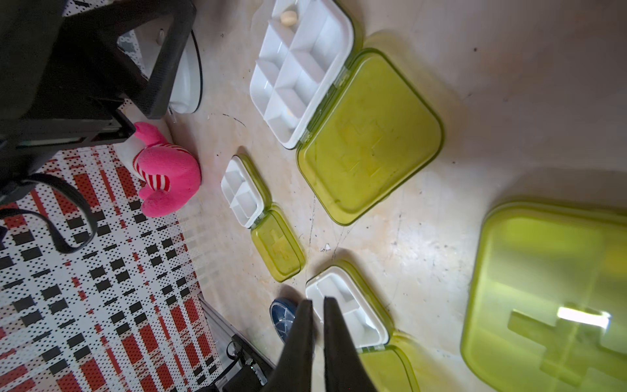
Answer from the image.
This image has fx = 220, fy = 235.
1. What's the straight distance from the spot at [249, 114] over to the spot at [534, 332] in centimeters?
approximately 25.0cm
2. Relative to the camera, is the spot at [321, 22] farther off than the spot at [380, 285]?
no
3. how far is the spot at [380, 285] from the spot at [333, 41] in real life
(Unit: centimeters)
approximately 16.3cm
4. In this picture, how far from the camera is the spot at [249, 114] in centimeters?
approximately 22.8cm
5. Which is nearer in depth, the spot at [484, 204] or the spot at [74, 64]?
the spot at [484, 204]
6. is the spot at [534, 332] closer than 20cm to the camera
yes
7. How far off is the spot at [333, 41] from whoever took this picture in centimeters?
approximately 12.8cm
